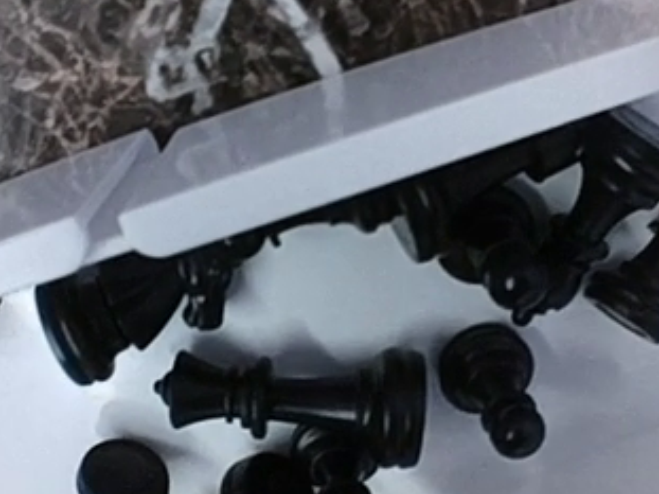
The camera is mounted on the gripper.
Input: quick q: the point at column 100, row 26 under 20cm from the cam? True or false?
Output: true
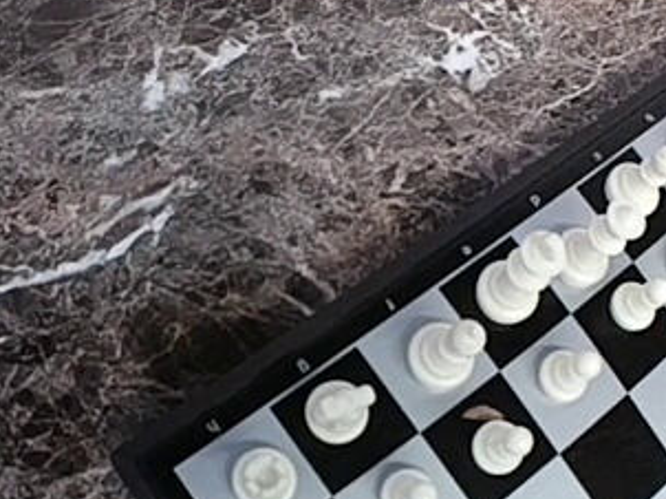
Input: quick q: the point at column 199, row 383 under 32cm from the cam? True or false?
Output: true
